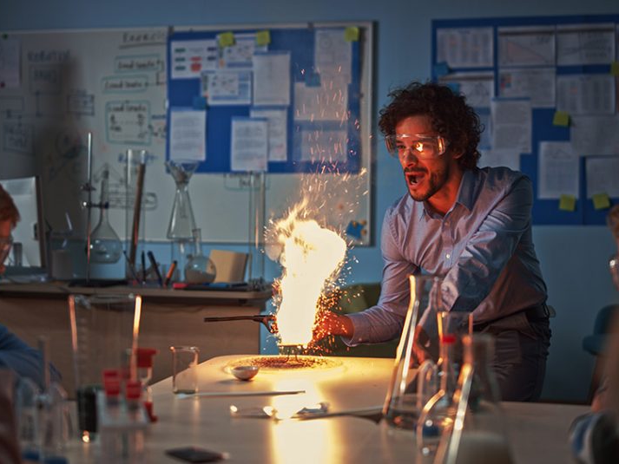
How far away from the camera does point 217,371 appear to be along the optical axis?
7.80ft

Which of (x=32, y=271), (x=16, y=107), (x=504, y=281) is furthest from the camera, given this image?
(x=16, y=107)

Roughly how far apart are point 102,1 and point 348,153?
71.3 inches

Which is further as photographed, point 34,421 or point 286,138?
point 286,138

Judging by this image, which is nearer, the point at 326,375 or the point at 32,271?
the point at 326,375

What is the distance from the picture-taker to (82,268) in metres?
5.35

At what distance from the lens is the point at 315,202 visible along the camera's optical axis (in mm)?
5169

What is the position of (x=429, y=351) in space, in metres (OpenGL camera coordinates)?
(0.23, -0.23, -1.66)

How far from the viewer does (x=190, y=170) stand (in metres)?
4.40

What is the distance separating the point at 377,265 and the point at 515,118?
1143mm

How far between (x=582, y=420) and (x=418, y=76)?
3768mm

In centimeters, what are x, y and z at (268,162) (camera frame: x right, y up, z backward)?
(-24, 41, -512)

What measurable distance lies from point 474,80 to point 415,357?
3478 mm

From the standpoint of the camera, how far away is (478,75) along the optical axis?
16.0ft

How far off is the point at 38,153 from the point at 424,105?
10.5 ft

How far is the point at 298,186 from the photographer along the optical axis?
513cm

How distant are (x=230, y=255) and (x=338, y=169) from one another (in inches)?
38.6

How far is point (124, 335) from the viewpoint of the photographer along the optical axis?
5.05 ft

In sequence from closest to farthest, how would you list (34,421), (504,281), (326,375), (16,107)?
1. (34,421)
2. (326,375)
3. (504,281)
4. (16,107)

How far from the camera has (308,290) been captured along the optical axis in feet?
8.78

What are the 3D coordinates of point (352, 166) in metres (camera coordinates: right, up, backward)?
(0.25, 0.38, -5.01)

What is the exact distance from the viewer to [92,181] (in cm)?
532

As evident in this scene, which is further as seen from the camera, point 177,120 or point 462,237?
point 177,120
